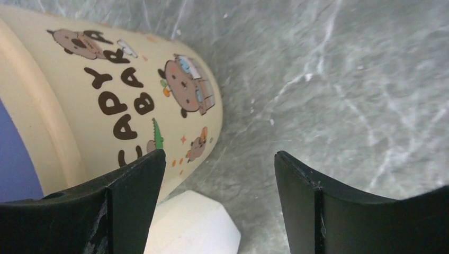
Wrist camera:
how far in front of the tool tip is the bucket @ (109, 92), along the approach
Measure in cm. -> 3.5 cm
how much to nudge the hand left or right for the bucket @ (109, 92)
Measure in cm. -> 7.5 cm to the left
